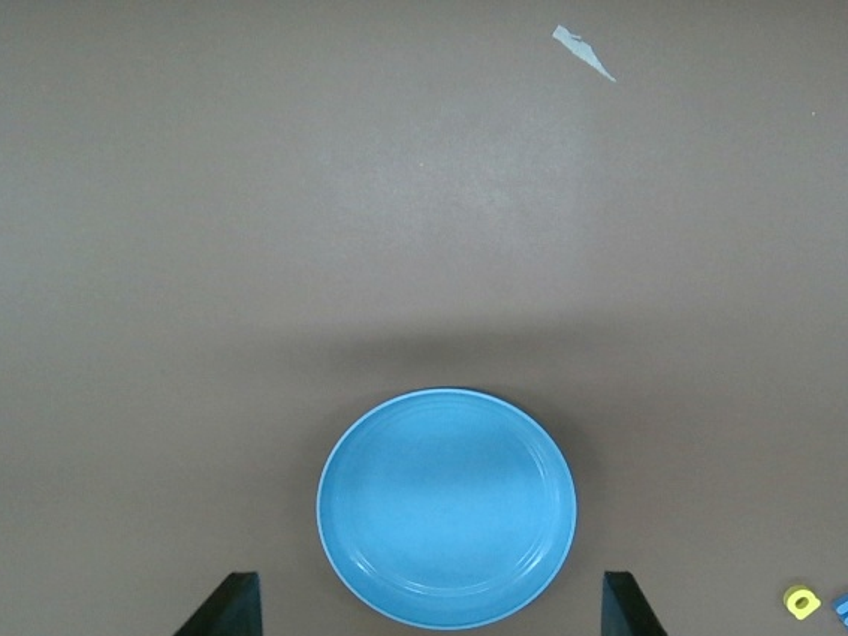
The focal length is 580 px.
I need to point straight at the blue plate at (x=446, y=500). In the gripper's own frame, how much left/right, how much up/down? Go 0.9 centimeters left and 7.0 centimeters down.
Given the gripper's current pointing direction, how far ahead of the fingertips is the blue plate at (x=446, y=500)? It's 28.9 centimeters.
